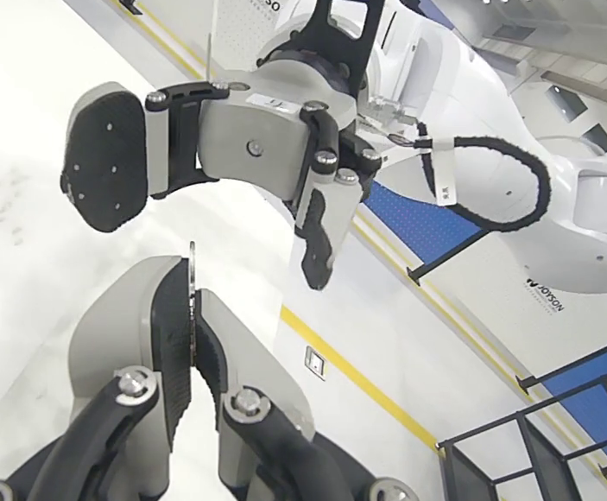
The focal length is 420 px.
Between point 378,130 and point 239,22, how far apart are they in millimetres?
3081

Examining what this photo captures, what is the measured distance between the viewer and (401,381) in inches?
101.08

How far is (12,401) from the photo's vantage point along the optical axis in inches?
7.27

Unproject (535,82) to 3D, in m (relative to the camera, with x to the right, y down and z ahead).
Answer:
(2.587, -1.882, 5.481)

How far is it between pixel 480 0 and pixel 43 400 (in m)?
7.311

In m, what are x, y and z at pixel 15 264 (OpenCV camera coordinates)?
(-0.183, 0.007, 0.232)

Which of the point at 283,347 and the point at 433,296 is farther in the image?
the point at 433,296

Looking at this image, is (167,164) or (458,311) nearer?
(167,164)

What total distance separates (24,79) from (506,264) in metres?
3.655

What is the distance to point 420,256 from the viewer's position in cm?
374.7

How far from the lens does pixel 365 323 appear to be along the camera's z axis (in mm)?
2683

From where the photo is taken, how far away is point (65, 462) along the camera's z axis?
0.062m

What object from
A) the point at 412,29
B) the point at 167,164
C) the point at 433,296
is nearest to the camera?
the point at 167,164

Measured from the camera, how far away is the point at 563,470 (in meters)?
2.126

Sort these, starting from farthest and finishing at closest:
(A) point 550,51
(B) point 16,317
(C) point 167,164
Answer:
1. (A) point 550,51
2. (B) point 16,317
3. (C) point 167,164

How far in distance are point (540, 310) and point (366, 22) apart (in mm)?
3970

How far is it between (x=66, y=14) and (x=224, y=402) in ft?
1.979

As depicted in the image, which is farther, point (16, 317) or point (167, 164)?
point (16, 317)

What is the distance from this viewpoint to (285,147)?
0.193m

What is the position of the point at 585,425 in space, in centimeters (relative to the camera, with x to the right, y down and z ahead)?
(254.0, 158.4, 409.6)

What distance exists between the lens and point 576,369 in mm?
3838

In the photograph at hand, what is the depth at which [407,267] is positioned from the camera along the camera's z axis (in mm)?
3755

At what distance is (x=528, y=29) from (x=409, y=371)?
5446 millimetres
